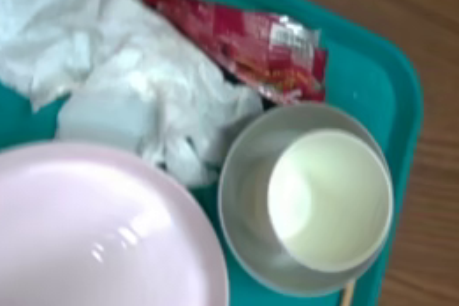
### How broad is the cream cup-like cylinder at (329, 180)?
I'd say 0.074 m.

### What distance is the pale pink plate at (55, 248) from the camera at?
About 0.334 m from the camera.

